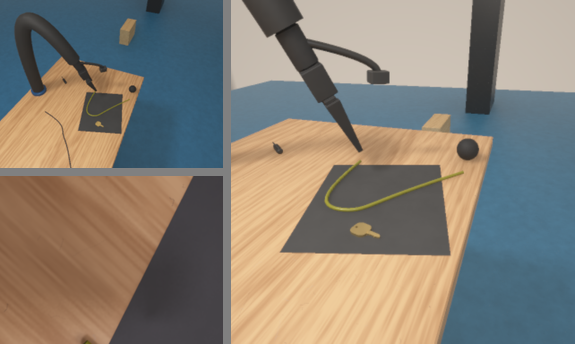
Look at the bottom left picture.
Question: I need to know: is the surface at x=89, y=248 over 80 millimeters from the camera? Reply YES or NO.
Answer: YES.

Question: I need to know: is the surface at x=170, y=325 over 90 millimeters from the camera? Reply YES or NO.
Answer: YES.

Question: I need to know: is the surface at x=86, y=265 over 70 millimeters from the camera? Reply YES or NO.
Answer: YES.

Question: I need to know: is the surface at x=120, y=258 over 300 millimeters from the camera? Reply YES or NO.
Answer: NO.

